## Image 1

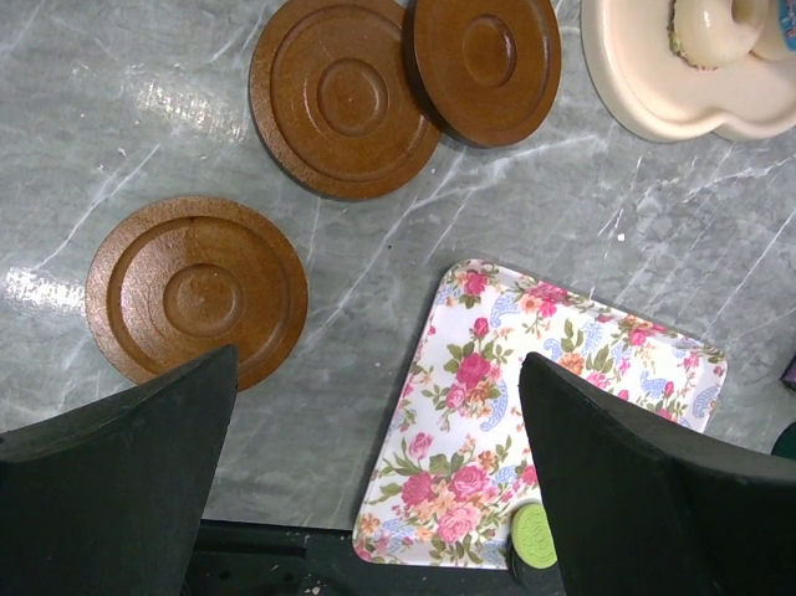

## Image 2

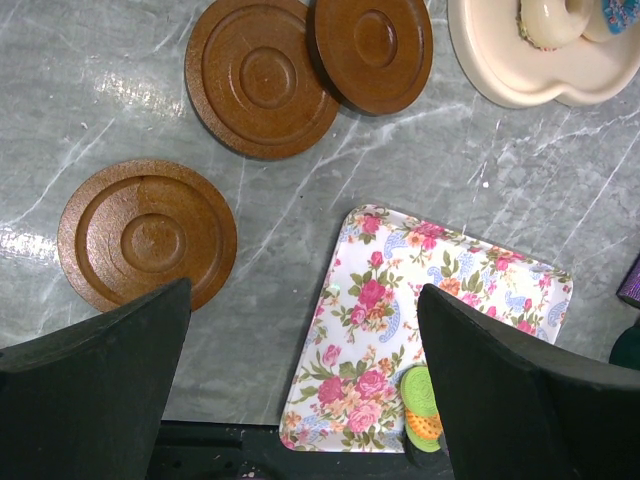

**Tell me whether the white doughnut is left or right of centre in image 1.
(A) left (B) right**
B

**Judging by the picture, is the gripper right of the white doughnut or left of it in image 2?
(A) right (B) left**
B

